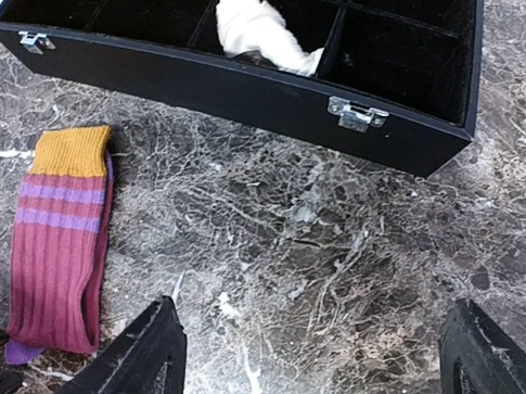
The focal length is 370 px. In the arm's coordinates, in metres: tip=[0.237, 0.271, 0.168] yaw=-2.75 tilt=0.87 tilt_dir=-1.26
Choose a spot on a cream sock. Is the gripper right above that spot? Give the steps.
Cream sock: pixel (256, 28)
Going straight down, the gripper lands at: (292, 301)
Offset right in the picture: about -0.028 m
Offset up in the picture: about 0.172 m
Picture right, in the arm's axes = (cos(yaw), sin(yaw)) = (cos(-2.75), sin(-2.75)) = (-0.924, -0.382)
Picture up, in the arm's axes = (-sin(yaw), cos(yaw)) = (0.382, -0.924)
Move = offset right * picture right + offset up * picture up = -0.028 * (-0.924, -0.382) + 0.172 * (0.382, -0.924) = (0.092, -0.148) m
New position = tip + move = (0.237, 0.271) + (0.092, -0.148) = (0.329, 0.123) m
Distance to move = sqrt(0.092^2 + (-0.148)^2) = 0.174 m
Lined up (within 0.02 m)? 0.174 >= 0.02, so no
